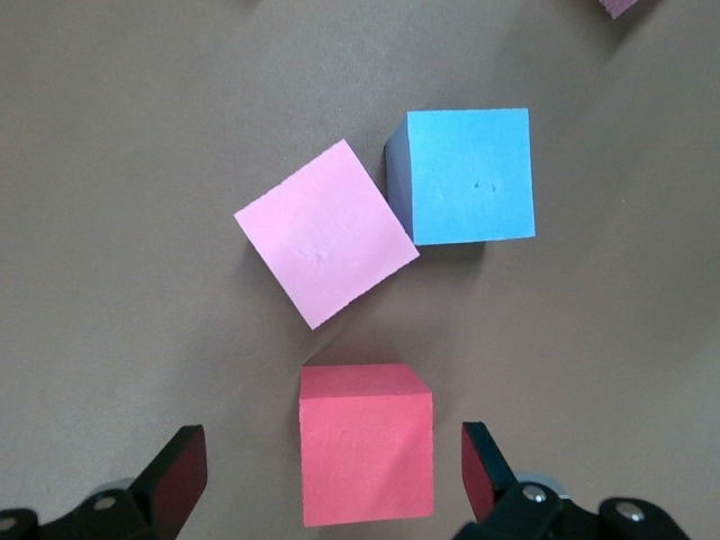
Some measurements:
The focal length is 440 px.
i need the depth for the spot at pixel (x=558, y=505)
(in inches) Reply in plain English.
From the lens, the spot at pixel (x=558, y=505) is about 3.9 inches away.

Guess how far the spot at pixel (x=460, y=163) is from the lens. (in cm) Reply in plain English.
Relative to the camera, the spot at pixel (x=460, y=163) sits at a depth of 19.9 centimeters.

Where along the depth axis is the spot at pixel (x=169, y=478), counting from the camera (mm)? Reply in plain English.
The camera sees the spot at pixel (x=169, y=478) at a depth of 120 millimeters.

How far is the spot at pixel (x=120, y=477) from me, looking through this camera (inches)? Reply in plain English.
From the lens, the spot at pixel (x=120, y=477) is about 9.5 inches away.

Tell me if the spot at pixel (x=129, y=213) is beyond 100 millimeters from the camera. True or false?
true

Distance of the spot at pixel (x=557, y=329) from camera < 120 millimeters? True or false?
false

